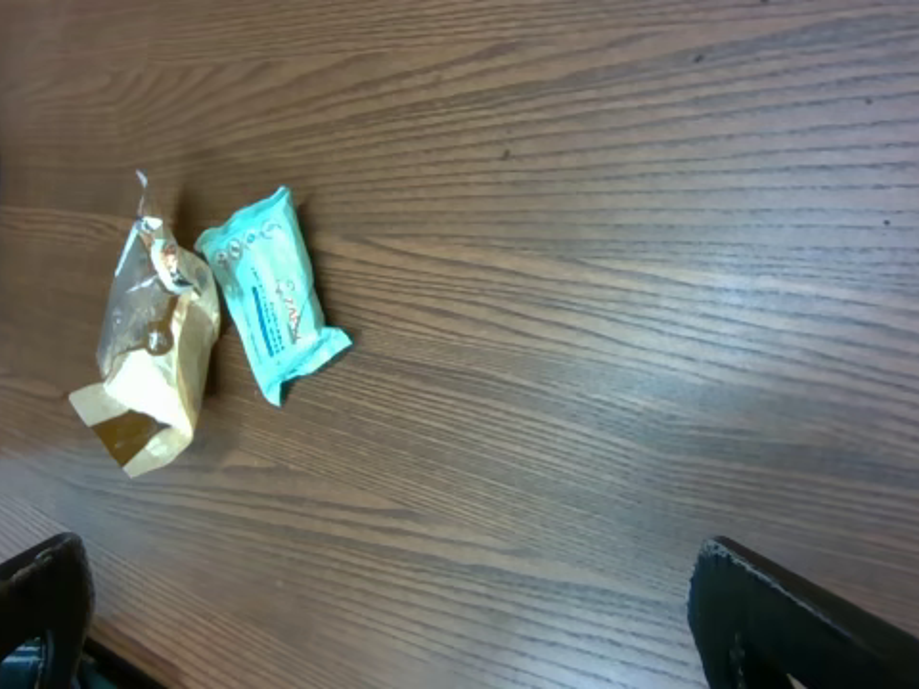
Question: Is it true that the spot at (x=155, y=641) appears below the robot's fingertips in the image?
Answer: Yes.

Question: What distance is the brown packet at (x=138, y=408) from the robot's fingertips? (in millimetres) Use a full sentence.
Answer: Right now, the brown packet at (x=138, y=408) is 361 mm from the gripper tips.

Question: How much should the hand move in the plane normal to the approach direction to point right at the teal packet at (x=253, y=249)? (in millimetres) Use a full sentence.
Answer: The gripper should go 90 mm to the left and 43 mm down.

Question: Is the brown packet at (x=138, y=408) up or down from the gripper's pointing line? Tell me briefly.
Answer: Go down.

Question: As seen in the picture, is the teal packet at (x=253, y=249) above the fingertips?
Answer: Yes.

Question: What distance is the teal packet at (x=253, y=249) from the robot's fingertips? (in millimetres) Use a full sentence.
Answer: Right now, the teal packet at (x=253, y=249) is 340 mm from the gripper tips.

